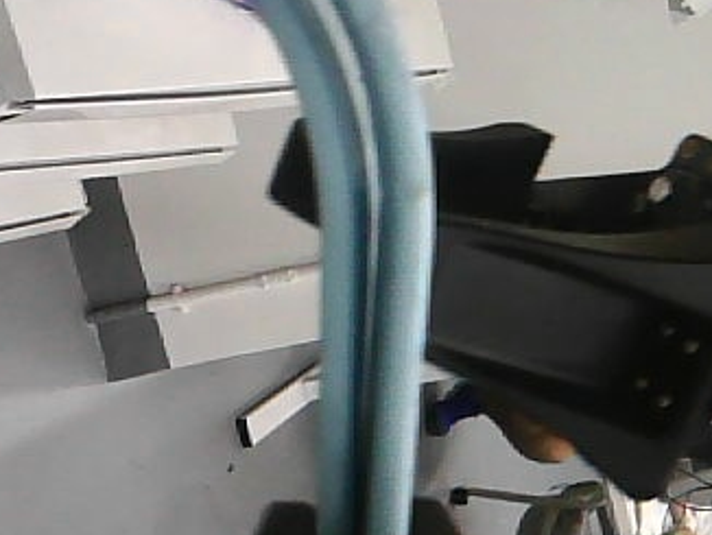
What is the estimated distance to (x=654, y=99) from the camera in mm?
1387

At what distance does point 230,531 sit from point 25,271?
2.287 ft

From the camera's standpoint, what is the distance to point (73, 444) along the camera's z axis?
164.6 centimetres

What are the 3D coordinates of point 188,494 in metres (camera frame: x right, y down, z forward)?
(-0.298, 0.409, 1.923)

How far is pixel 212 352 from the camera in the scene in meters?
1.69

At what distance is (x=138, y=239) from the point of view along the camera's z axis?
5.466 ft

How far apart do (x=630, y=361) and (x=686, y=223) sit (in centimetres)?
6.1

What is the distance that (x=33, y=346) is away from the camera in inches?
63.32

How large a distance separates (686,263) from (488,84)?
126.1 centimetres

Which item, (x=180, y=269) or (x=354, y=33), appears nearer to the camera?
(x=354, y=33)

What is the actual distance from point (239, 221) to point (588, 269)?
141.6 cm

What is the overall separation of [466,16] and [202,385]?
92.5cm

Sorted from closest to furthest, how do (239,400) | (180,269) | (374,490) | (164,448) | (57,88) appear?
(374,490)
(57,88)
(180,269)
(164,448)
(239,400)

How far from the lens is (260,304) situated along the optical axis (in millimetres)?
1639

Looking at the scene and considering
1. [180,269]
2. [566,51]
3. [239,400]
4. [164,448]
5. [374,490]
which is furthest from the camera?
[239,400]

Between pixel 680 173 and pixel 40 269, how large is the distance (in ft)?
4.90

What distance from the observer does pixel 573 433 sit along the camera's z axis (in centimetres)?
21.9

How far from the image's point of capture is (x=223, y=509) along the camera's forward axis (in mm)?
2032

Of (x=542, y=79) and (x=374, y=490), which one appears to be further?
(x=542, y=79)

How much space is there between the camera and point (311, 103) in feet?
0.31

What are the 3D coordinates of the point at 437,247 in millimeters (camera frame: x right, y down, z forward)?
(16, -4, 205)

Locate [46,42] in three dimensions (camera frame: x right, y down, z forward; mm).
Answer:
(-158, -115, 562)

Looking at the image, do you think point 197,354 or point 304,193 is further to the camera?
point 197,354
